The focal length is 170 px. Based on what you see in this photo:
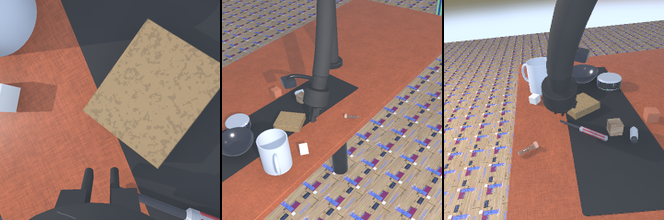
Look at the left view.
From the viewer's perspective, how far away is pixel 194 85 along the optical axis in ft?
0.421

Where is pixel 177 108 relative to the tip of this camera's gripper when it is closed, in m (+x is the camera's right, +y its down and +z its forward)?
(0.059, -0.055, -0.014)

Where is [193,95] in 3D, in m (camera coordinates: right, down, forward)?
(0.064, -0.011, 0.128)

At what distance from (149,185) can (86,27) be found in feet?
0.539

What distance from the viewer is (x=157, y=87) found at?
13.4cm

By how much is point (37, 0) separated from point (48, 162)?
173 mm

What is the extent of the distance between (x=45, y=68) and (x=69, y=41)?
0.037 metres

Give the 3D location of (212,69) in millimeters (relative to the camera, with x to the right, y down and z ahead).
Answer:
(77, -31, 126)

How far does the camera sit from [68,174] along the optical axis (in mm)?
173

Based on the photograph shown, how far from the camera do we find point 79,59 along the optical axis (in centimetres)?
17.4

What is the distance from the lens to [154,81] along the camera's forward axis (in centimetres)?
13.5

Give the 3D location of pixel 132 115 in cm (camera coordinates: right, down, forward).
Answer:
(1.8, 0.4, 13.7)

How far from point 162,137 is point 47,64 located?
136mm

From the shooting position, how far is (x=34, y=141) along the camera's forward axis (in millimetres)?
181

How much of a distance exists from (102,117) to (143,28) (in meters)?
0.080

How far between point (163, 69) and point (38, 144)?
143mm

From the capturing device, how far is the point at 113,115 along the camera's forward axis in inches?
5.53

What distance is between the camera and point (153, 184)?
0.154 meters

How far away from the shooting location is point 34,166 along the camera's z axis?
0.180 m
